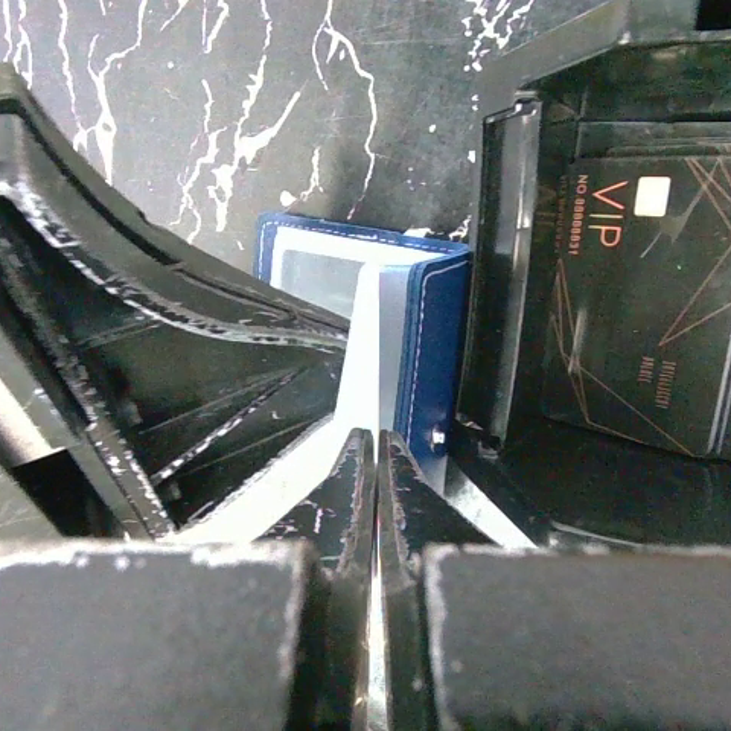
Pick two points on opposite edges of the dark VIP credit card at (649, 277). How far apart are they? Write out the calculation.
Real size: about 8.6 cm
Endpoints: (617, 435), (674, 157)
Size in the image = sqrt((674 - 617)^2 + (435 - 157)^2) = 284 px
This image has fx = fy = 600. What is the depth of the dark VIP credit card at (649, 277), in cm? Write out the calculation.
Depth = focal length * real size / size in the image = 600 * 8.6 / 284 = 18.2 cm
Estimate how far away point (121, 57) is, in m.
0.251
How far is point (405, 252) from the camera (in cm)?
20.6
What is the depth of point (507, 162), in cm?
16.8
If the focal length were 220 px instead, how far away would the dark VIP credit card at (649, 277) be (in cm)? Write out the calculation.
Depth = focal length * real size / size in the image = 220 * 8.6 / 284 = 6.7 cm
